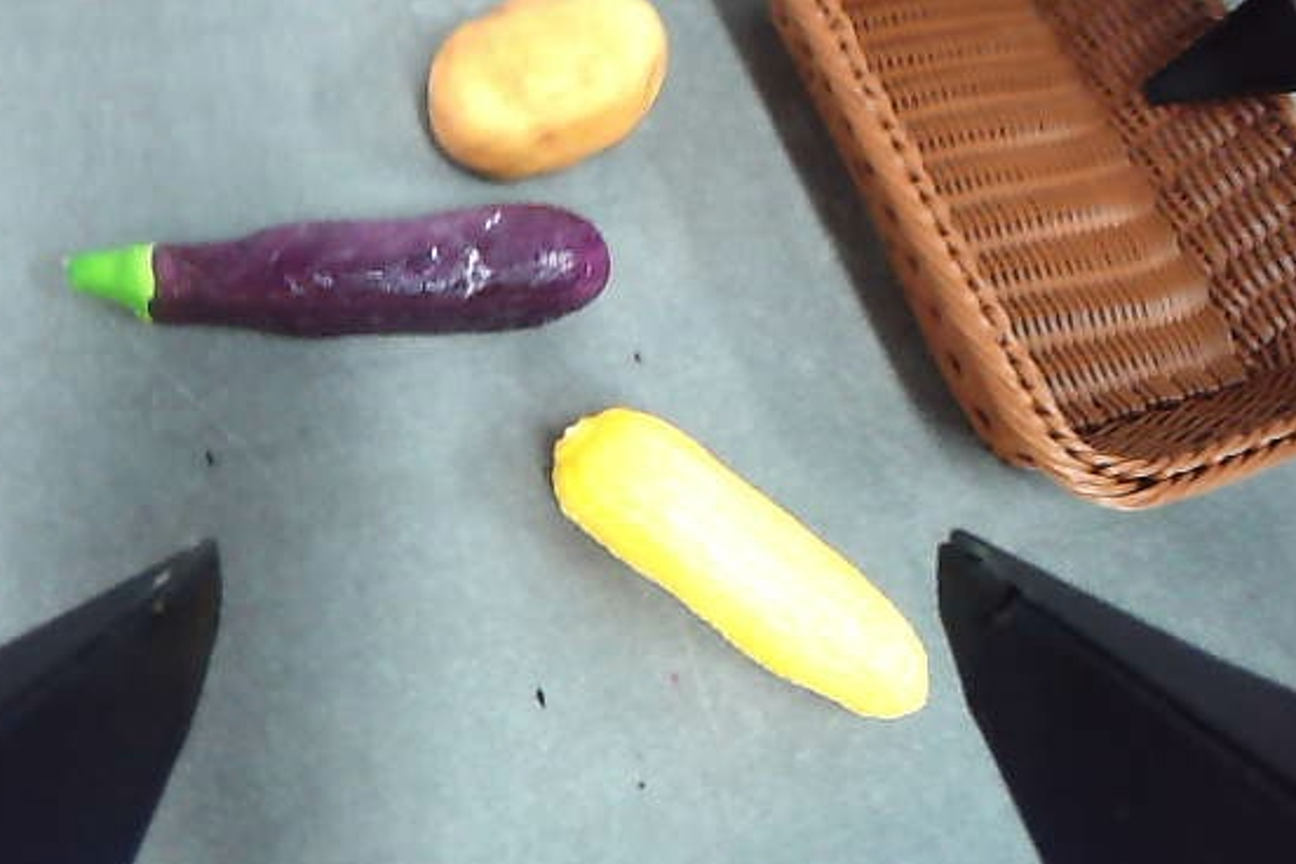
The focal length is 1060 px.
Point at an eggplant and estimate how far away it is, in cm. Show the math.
Pixel: (505, 266)
Opposite edges: (117, 301), (608, 257)
Size in pixels = √((608 − 117)² + (301 − 257)²) = 493 px
Real size ≈ 15.7 cm
Depth = focal length × real size / size in pixels = 1060 × 15.7 / 493 = 33.8 cm
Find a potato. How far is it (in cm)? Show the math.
Pixel: (548, 78)
Opposite edges: (436, 133), (660, 21)
Size in pixels = √((660 − 436)² + (133 − 21)²) = 250 px
Real size ≈ 9.2 cm
Depth = focal length × real size / size in pixels = 1060 × 9.2 / 250 = 39.0 cm
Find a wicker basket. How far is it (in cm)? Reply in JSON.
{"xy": [1107, 254], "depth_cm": 44.7}
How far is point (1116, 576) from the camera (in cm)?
39.0
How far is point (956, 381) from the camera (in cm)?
39.1
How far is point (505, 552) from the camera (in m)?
0.338
